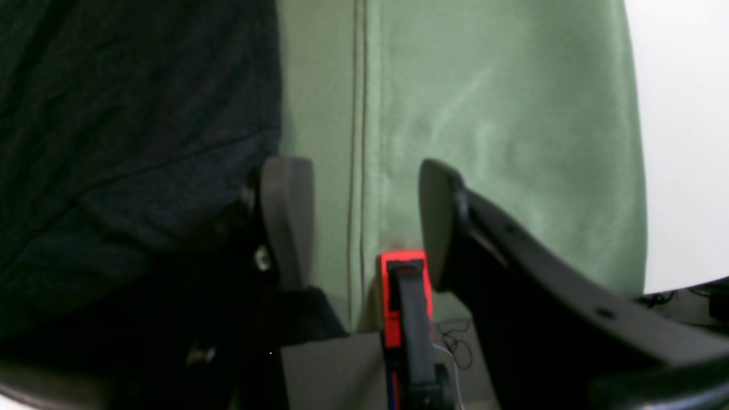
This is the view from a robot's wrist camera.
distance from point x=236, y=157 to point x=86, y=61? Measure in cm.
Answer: 11.1
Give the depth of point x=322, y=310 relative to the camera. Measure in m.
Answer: 0.182
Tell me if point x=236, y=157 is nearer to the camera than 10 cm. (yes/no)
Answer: No.
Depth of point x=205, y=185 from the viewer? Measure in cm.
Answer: 18.3
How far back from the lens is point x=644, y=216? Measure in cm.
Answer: 19.1
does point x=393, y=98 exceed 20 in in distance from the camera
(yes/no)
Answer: No.
